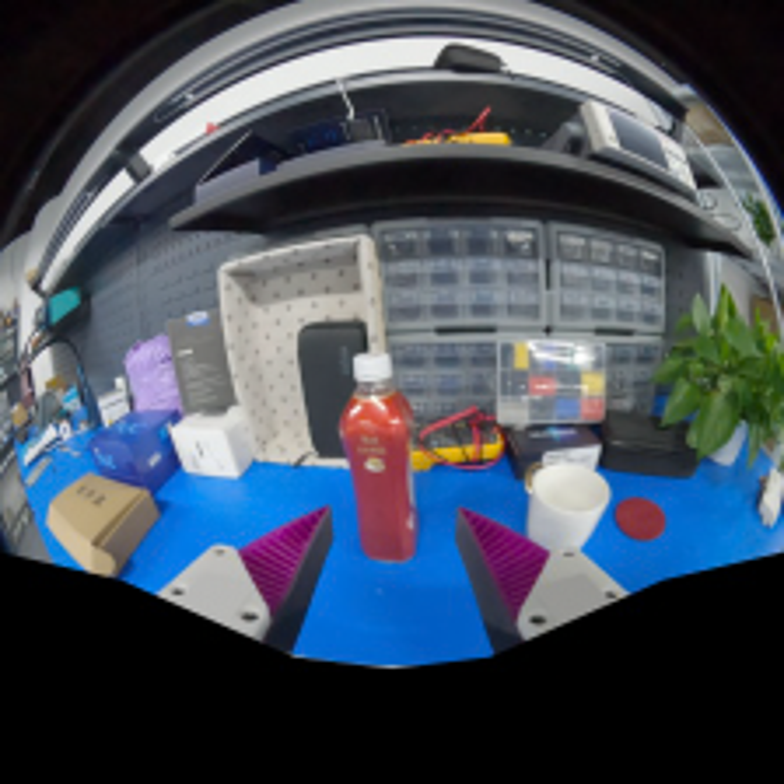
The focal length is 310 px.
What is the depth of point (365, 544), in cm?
31.8
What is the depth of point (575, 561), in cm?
7.3
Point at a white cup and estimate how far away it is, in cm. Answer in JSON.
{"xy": [568, 502], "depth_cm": 32.0}
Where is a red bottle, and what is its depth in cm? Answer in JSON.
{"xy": [376, 425], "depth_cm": 25.5}
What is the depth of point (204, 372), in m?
0.526
